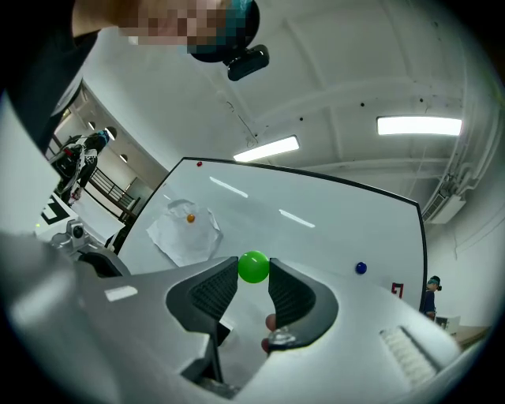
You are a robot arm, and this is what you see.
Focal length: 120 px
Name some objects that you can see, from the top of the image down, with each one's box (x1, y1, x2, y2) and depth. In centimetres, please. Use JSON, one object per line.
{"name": "ceiling light", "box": [234, 136, 299, 162], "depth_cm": 146.6}
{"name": "whiteboard", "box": [119, 158, 426, 309], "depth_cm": 36.0}
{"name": "white paper sheet", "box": [147, 200, 222, 267], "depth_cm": 36.3}

